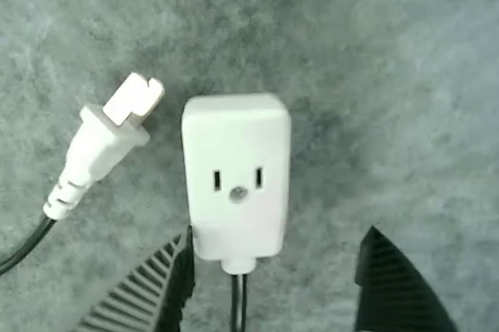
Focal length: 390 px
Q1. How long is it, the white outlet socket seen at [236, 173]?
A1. 5.3 cm

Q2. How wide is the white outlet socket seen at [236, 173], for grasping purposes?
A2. 2.8 cm

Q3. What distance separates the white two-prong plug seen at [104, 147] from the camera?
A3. 11.5 cm

